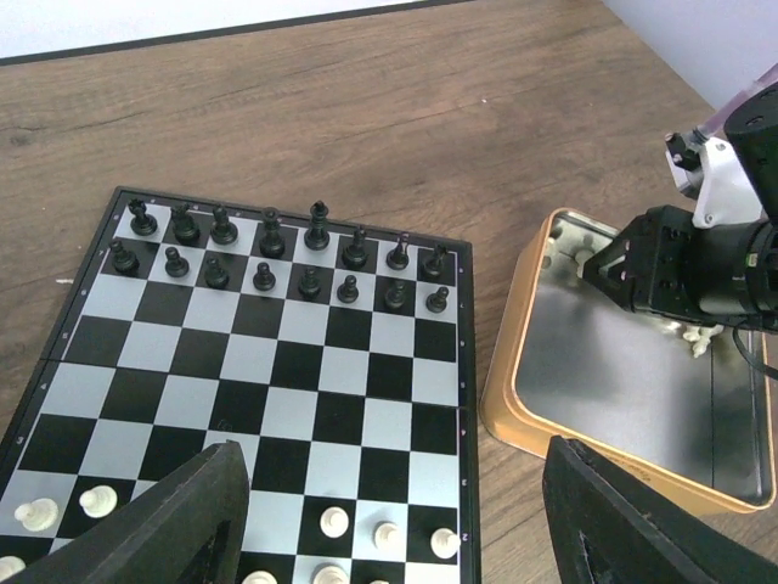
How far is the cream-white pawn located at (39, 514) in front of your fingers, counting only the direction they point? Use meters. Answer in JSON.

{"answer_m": 0.102}

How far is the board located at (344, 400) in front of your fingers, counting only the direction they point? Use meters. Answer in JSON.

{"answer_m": 0.183}

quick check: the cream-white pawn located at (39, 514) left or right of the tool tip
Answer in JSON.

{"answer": "left"}

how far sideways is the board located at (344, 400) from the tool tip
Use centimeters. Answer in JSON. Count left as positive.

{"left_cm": 3.3}

